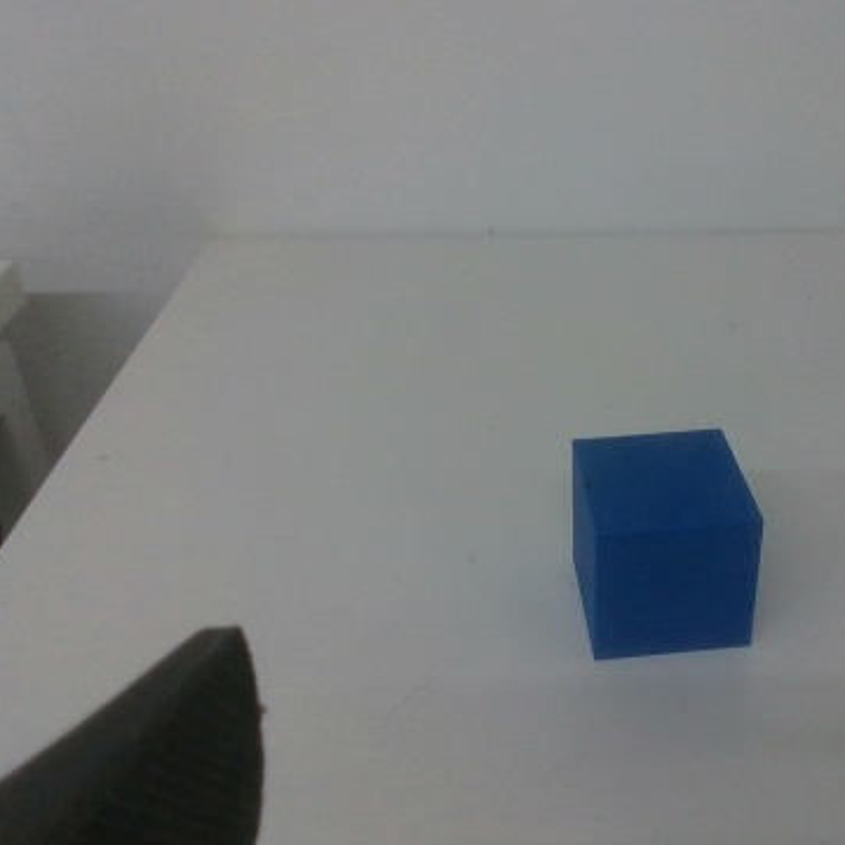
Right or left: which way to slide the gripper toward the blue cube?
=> right
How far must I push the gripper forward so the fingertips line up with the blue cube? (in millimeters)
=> 176 mm
